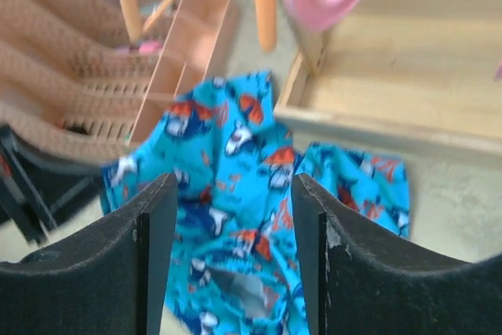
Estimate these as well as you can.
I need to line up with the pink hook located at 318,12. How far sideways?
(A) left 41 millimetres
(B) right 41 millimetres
B
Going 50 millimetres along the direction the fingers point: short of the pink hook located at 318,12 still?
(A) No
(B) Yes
B
